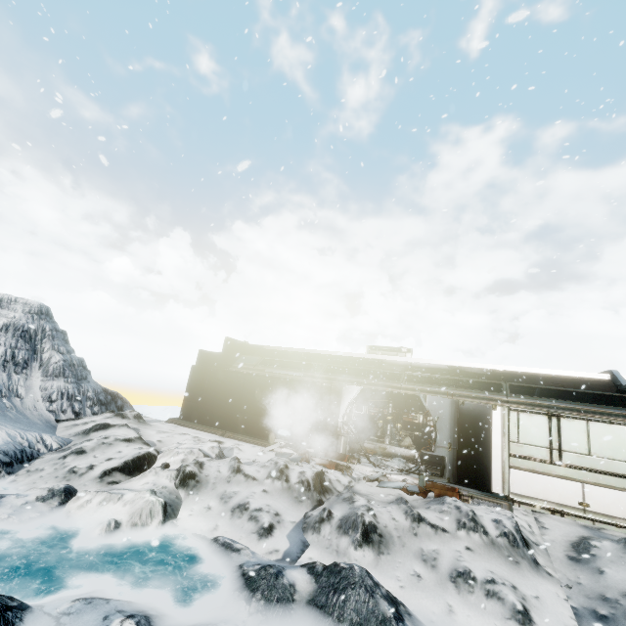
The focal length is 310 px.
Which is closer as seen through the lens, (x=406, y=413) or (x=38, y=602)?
(x=38, y=602)

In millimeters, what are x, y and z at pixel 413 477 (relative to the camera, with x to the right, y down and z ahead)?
(3266, 5368, 10195)

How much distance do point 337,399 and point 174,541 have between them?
7.13 metres

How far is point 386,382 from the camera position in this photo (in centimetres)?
1276

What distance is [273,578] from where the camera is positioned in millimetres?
5324

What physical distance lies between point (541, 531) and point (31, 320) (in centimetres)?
2064

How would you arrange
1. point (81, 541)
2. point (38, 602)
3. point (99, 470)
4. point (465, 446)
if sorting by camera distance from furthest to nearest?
point (465, 446) → point (99, 470) → point (81, 541) → point (38, 602)

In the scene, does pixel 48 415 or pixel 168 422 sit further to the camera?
pixel 168 422

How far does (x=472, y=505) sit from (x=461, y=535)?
6.88 ft

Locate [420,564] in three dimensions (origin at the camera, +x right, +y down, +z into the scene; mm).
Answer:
(2157, 5073, 6305)

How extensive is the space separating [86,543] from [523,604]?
26.9 feet

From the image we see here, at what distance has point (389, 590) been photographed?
582cm

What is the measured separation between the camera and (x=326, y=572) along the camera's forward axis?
5629 millimetres

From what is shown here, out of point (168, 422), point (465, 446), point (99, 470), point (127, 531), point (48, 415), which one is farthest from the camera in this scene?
point (168, 422)

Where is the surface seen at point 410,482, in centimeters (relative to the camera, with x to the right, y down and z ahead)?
(303, 529, 976)

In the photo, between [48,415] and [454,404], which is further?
[48,415]

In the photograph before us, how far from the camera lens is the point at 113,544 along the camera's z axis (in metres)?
6.32

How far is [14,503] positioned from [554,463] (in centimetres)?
1408

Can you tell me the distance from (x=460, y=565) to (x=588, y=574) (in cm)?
290

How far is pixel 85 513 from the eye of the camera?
696 centimetres

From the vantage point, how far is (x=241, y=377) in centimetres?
1512

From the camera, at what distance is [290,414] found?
13.5 metres

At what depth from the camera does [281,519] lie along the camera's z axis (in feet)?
24.2
